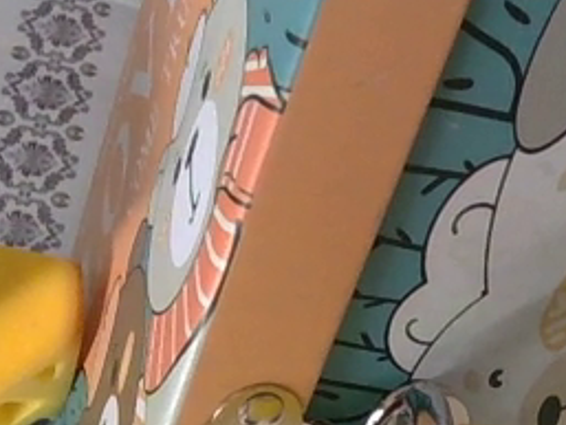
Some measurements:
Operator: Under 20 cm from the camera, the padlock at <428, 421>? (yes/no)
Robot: yes
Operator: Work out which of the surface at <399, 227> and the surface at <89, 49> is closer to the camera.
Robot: the surface at <399, 227>
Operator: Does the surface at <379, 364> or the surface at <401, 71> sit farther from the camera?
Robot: the surface at <379, 364>
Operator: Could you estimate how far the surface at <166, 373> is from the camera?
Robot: 10.4 cm
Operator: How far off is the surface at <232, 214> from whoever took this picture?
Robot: 8.9 cm
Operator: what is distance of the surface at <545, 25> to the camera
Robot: 8.5 cm
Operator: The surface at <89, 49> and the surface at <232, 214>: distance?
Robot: 74.1 cm
